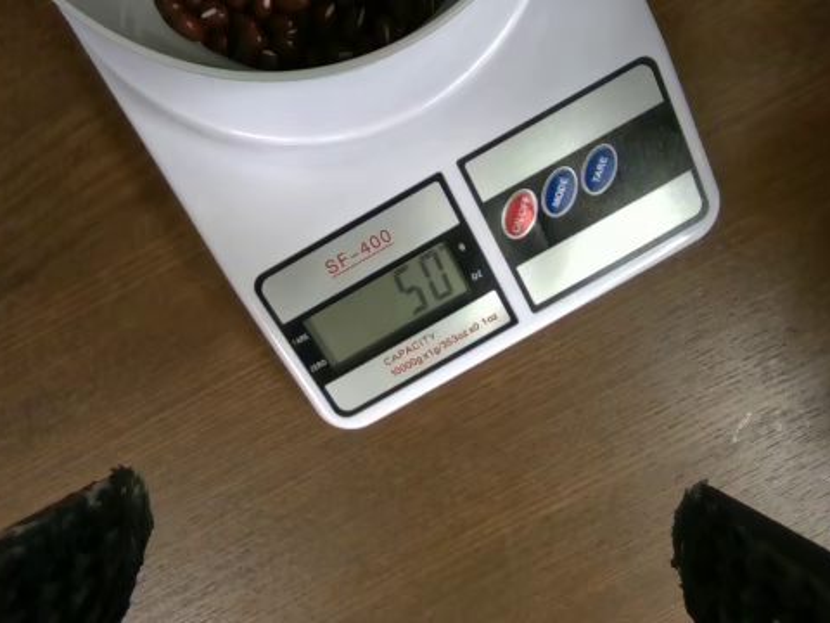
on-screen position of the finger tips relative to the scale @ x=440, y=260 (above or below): Below
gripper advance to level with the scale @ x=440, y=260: 9.8cm
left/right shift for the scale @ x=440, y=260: Right by 0.6cm
